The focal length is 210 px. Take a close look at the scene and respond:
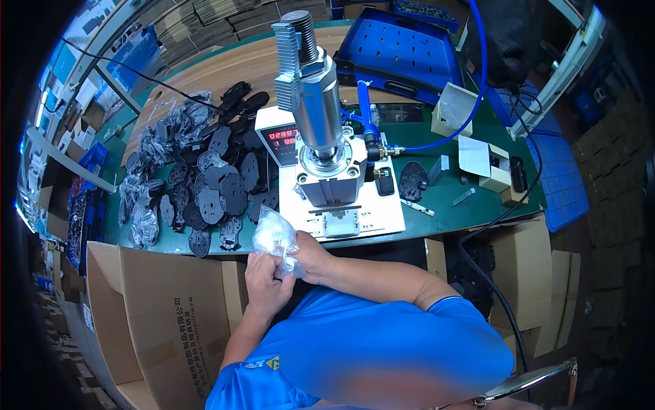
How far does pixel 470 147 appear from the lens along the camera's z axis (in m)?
0.510

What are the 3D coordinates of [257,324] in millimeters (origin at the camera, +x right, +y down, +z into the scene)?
(-158, 232, 328)

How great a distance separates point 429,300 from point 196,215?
0.637 metres

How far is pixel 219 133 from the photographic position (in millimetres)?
554

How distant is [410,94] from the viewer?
588 millimetres

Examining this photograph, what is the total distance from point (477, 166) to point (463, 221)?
0.162m

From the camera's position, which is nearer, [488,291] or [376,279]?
[376,279]

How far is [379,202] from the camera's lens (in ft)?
1.648

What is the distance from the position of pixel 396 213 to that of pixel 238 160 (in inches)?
18.16

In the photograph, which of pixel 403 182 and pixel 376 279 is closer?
pixel 376 279

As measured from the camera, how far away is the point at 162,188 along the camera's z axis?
576 mm

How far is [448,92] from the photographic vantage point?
1.604 feet

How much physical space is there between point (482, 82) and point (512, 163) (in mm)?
385

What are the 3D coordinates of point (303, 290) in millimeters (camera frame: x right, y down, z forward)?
(-113, 267, 598)

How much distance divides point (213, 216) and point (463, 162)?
70.2 centimetres

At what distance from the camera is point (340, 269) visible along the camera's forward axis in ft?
1.190

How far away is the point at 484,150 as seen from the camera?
50.5cm

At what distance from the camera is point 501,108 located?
67.4cm

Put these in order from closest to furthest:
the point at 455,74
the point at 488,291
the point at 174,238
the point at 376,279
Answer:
the point at 376,279, the point at 174,238, the point at 455,74, the point at 488,291

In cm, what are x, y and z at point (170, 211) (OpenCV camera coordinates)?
(-58.9, 3.2, 55.2)

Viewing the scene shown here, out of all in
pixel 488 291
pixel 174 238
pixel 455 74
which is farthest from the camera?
pixel 488 291

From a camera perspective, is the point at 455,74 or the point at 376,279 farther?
the point at 455,74

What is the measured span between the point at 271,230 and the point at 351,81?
0.518m
